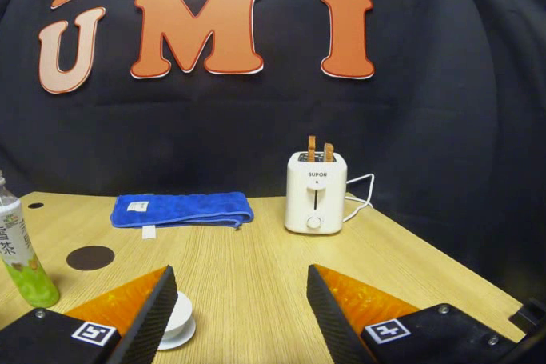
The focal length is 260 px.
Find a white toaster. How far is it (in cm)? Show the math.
Pixel: (315, 202)
Opposite edges: (286, 191), (345, 194)
Size in pixels = √((345 − 286)² + (194 − 191)²) = 59 px
Actual size ≈ 12.1 cm
Depth = focal length × actual size ÷ size in pixels = 260 × 12.1 ÷ 59 = 53.3 cm
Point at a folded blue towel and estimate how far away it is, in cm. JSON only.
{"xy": [181, 210], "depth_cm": 58.8}
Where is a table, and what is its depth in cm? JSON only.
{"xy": [253, 344], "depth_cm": 20.5}
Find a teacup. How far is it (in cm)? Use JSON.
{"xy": [179, 320], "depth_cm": 19.5}
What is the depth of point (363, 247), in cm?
41.2
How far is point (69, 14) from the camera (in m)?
0.564
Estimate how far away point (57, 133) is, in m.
0.658
